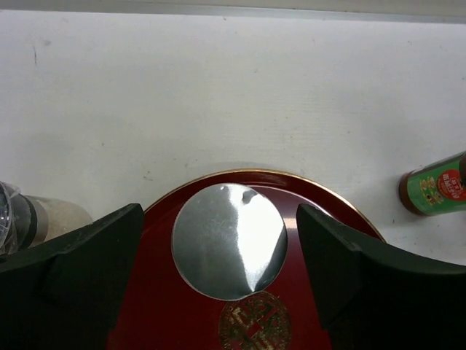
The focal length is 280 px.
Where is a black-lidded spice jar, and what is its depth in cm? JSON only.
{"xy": [432, 189], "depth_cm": 27.3}
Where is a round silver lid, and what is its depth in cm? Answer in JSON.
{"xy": [230, 242], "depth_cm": 13.9}
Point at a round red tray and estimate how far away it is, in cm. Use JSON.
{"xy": [165, 315], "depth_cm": 26.5}
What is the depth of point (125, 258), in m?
0.13
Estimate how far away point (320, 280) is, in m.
0.11
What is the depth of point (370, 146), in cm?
33.2
